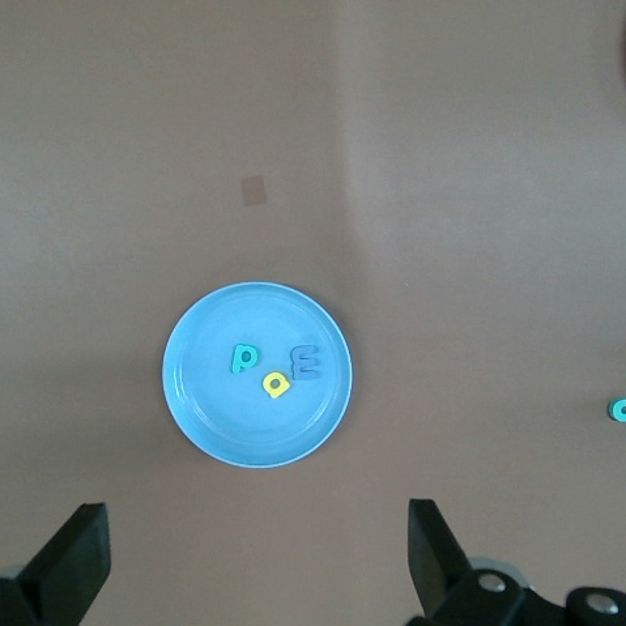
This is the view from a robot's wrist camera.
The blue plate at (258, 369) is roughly 197 mm across.
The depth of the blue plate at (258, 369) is 546 mm.
